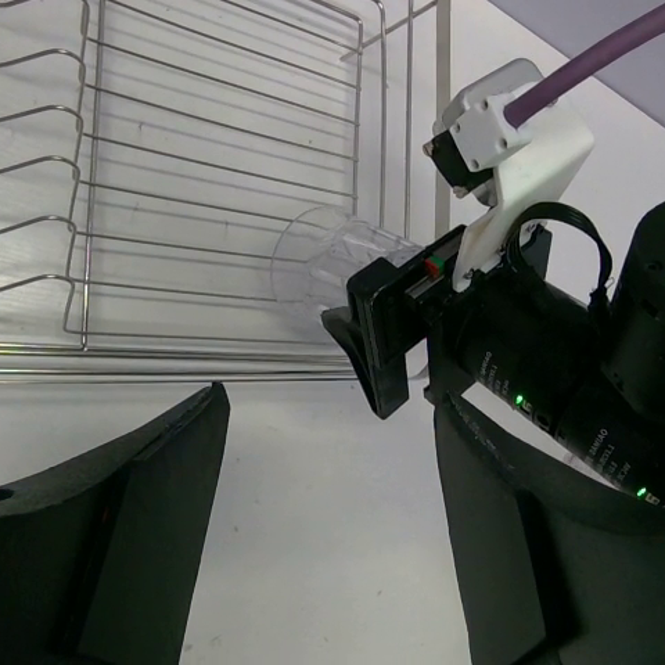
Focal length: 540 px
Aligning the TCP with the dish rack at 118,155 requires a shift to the left.
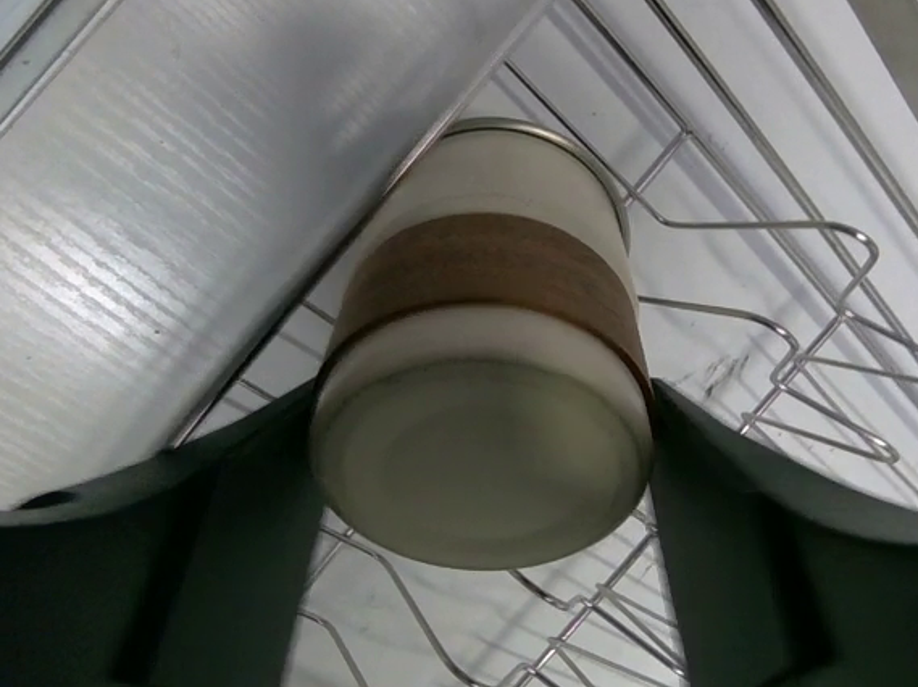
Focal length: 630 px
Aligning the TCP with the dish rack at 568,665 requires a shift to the right.
